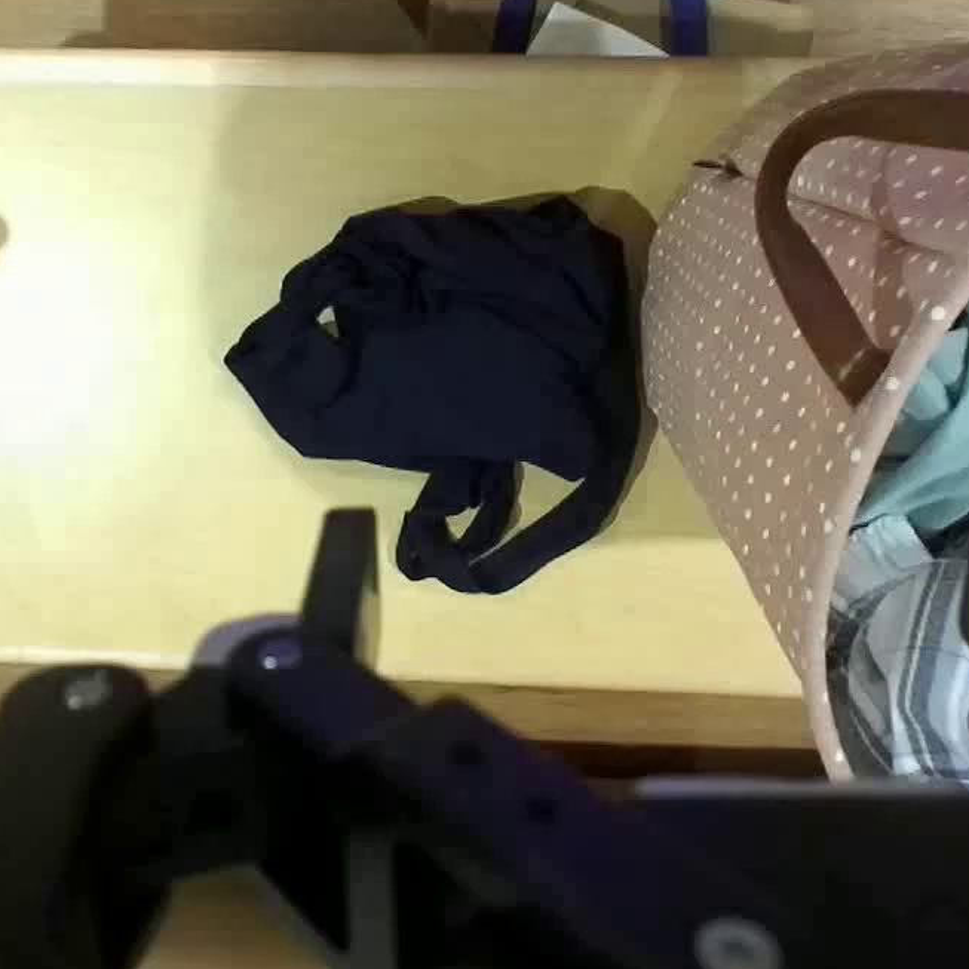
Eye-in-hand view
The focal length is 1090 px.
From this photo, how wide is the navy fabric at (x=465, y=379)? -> Roughly 29.6 centimetres
